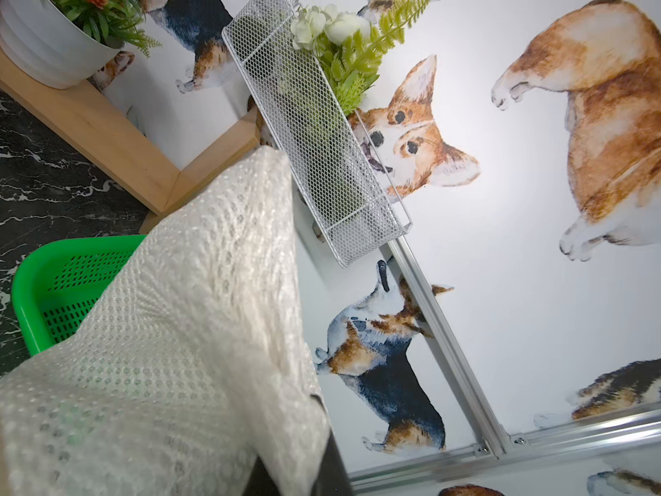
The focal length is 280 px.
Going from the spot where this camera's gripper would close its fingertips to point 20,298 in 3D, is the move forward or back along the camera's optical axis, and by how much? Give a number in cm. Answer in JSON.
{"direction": "forward", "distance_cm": 14.3}

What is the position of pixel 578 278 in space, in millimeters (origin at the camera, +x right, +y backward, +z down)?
(401, -504, 47)

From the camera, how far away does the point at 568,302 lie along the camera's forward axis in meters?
0.512

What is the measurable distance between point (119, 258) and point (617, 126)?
76.0cm

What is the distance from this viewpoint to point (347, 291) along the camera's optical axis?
0.581m

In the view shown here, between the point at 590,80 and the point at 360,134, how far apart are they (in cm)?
33.4

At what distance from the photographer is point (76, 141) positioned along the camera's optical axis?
38.7 centimetres

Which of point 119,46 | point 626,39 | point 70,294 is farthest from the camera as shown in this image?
point 626,39

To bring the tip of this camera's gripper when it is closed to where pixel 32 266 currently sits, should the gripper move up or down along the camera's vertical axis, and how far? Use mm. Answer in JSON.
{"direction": "up", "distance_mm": 34}

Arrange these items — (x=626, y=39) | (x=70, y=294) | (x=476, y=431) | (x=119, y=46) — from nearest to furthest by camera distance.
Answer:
(x=70, y=294)
(x=119, y=46)
(x=626, y=39)
(x=476, y=431)

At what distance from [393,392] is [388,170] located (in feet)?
1.382

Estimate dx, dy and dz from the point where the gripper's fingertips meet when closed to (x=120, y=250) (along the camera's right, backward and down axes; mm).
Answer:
(-294, -273, -49)

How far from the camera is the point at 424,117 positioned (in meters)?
0.502

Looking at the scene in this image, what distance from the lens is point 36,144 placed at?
15.74 inches

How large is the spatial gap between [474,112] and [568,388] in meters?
0.471

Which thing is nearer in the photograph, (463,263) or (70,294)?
(70,294)

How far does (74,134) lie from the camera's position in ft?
1.272

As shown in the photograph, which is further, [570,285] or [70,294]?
[570,285]

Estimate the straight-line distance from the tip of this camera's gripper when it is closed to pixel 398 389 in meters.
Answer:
0.566

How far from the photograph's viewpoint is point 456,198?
51.6 centimetres

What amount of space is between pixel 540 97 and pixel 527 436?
529 millimetres

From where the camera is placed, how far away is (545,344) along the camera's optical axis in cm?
52.7

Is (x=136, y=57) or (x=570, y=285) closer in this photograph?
(x=570, y=285)

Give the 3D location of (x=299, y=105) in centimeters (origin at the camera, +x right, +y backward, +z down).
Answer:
(-4.8, -40.7, -19.5)

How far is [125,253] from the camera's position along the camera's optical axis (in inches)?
14.96

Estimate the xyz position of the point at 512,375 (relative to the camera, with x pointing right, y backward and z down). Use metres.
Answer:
(0.327, -0.545, 0.216)

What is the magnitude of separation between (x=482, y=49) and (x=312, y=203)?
352mm
